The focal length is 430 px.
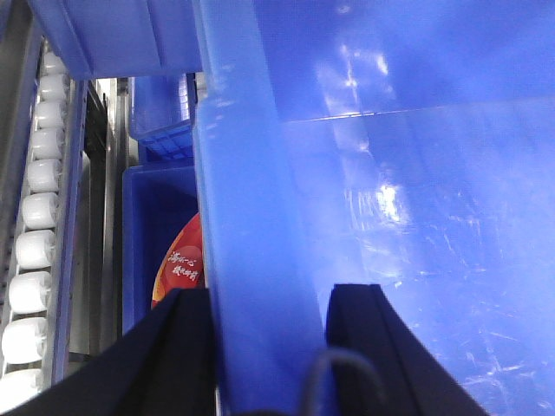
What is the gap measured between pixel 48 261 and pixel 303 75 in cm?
25.8

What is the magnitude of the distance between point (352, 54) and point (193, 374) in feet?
0.767

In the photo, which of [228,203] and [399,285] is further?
[399,285]

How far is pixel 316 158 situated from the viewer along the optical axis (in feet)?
0.994

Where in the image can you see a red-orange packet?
(180, 264)

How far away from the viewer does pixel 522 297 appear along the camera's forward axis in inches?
10.92

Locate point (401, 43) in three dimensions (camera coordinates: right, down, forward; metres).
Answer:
(0.084, -0.089, 0.266)

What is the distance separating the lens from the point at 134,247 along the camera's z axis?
785mm

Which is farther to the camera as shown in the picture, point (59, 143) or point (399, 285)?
point (59, 143)

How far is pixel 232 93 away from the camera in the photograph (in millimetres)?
135

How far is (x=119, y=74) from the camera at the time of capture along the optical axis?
48.3 centimetres

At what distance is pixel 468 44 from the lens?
27.5cm

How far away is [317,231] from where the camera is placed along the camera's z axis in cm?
28.4

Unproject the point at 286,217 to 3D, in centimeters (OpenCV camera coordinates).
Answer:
(0.6, 0.8, 11.6)

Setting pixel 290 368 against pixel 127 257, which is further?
pixel 127 257

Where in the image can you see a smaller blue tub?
(143,235)

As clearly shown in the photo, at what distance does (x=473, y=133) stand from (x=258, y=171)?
0.257m

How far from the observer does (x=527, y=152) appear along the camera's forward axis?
31.5 cm

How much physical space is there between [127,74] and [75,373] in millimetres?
458
